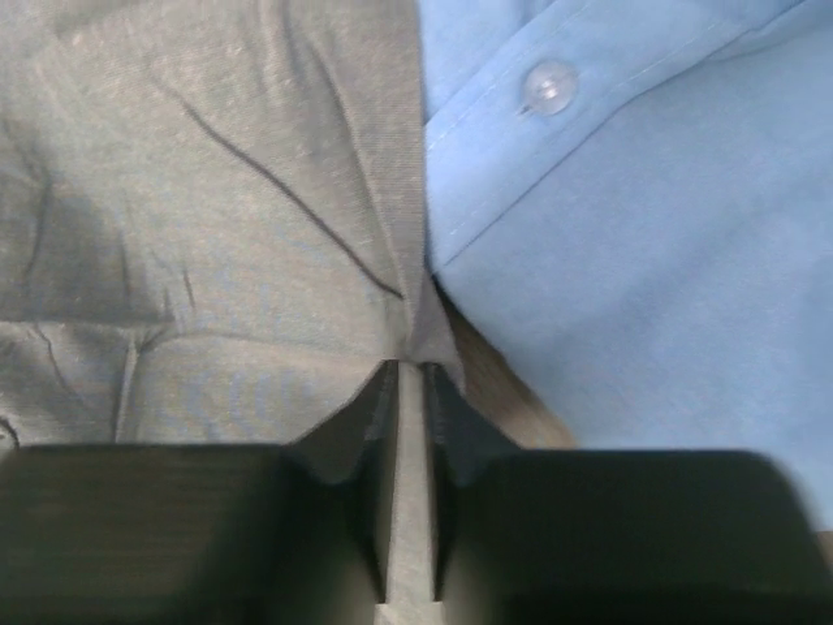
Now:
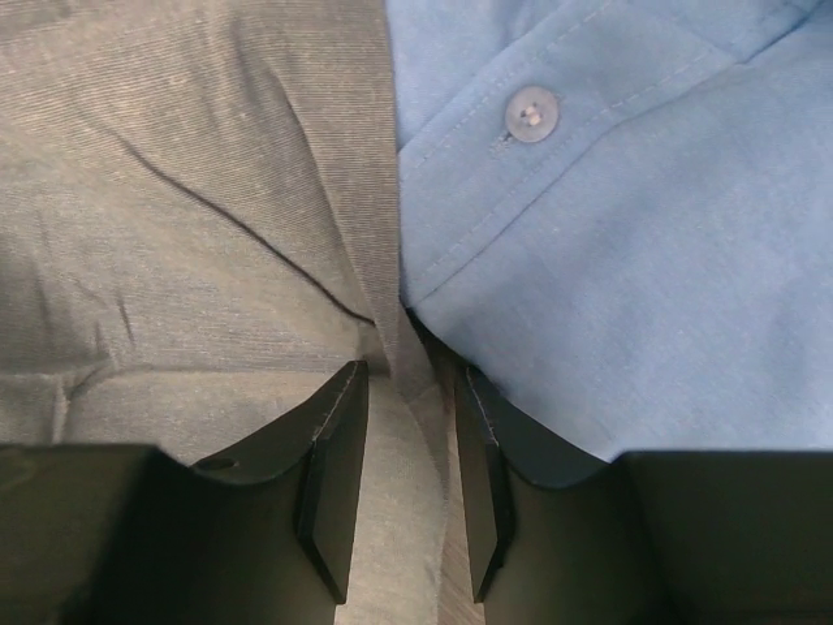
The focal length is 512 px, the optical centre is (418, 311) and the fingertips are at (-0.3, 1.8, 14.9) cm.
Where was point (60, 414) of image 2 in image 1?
[130, 365]
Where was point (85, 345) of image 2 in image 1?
[155, 307]
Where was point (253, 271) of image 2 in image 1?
[291, 238]
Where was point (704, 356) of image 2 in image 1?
[726, 327]
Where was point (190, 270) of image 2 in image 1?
[239, 247]
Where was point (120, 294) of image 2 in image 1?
[184, 265]
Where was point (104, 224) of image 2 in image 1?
[171, 201]
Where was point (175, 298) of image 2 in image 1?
[227, 272]
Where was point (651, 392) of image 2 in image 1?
[669, 362]
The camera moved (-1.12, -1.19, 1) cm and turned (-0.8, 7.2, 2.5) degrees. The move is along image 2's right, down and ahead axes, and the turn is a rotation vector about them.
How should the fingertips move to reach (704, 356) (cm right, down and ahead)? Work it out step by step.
Same point in image 1: (726, 327)
Lens distortion: small
With the camera's turn undone = (726, 327) rotated by (0.8, -7.2, -2.5) degrees = (644, 308)
Shift in x = 644 - 704 = -60 px
Pixels from centre = 644 - 418 = 226 px
Depth = (focal length · move right - pixels from centre · move ahead) / shift = (512 · (-1.12) - 226 · 1) / (-60) = (-573.44 - 226) / (-60) = -799.44 / (-60) = 13.3 cm
Right of the camera = (x - centre x) · depth / focal length = (704 - 418) · 13.3 / 512 = 7.4 cm
Down from the camera = (y - centre y) · depth / focal length = (356 - 311) · 13.3 / 512 = 1.2 cm
Offset = (right, down, depth) - fingertips = (7.4, 1.2, 13.3) - (-0.3, 1.8, 14.9) = (7.7, -0.6, -1.6) cm
Between the fingers? no
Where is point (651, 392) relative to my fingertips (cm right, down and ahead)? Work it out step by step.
Same point in image 1: (669, 362)
Lens distortion: small
With the camera's turn undone = (669, 362) rotated by (0.8, -7.2, -2.5) degrees = (595, 343)
Shift in x = 595 - 651 = -56 px
Pixels from centre = 595 - 418 = 177 px
Depth = (focal length · move right - pixels from centre · move ahead) / shift = (512 · (-1.12) - 177 · 1) / (-56) = (-573.44 - 177) / (-56) = -750.44 / (-56) = 13.4 cm
Right of the camera = (x - centre x) · depth / focal length = (651 - 418) · 13.4 / 512 = 6.1 cm
Down from the camera = (y - centre y) · depth / focal length = (392 - 311) · 13.4 / 512 = 2.1 cm
Offset = (right, down, depth) - fingertips = (6.1, 2.1, 13.4) - (-0.3, 1.8, 14.9) = (6.4, 0.3, -1.5) cm
Between the fingers? no
